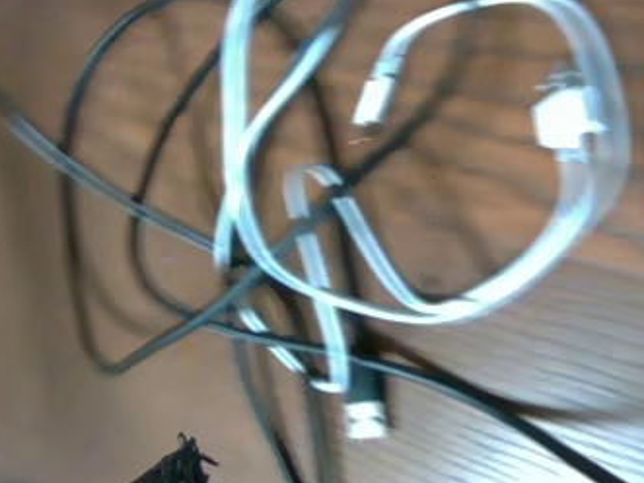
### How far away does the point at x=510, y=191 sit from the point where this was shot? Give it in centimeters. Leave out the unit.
20

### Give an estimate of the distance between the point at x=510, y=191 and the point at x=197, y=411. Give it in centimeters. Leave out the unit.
17

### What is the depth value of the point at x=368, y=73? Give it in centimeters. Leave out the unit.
24

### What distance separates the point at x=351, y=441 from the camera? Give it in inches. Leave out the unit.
9

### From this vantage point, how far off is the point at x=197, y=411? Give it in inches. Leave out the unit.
11

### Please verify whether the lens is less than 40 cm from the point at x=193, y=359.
Yes

